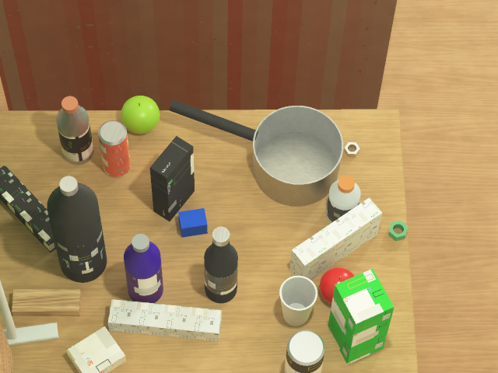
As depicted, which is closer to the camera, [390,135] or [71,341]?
[71,341]

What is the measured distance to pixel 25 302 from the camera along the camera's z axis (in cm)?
271.4

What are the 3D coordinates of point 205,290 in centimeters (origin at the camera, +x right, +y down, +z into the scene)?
(-7.9, 19.1, 273.8)

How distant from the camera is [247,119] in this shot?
292.7 cm

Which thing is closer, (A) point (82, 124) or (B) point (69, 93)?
(A) point (82, 124)

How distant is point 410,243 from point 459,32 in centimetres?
61.0

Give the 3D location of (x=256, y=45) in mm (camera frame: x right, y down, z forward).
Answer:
(16, -302, 3194)

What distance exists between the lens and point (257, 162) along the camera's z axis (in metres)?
2.775

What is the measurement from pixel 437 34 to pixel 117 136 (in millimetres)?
1265

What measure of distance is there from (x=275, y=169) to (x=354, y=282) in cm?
39.5

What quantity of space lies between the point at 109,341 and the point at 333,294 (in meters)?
0.417

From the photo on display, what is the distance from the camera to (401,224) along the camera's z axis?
2807mm

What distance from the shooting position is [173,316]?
2.687 m

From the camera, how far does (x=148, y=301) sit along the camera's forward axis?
8.947 feet

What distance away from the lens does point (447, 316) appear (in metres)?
3.397

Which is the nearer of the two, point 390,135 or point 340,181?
point 340,181

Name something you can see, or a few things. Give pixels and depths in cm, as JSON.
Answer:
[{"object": "can", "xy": [114, 148], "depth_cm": 275.9}, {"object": "box", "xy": [165, 320], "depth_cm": 268.3}]

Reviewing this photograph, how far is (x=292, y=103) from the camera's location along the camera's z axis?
3.413 metres
